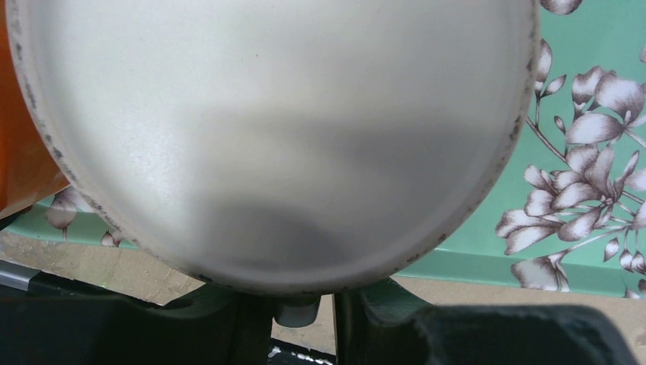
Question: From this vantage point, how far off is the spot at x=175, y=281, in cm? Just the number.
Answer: 22.0

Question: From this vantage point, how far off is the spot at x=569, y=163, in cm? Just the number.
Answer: 18.9

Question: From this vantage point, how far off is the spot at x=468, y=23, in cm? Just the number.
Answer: 6.6

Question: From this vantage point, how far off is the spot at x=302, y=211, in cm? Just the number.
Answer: 7.2

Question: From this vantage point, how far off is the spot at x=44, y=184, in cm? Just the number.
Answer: 12.5

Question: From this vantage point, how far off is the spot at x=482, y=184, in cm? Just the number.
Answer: 7.5

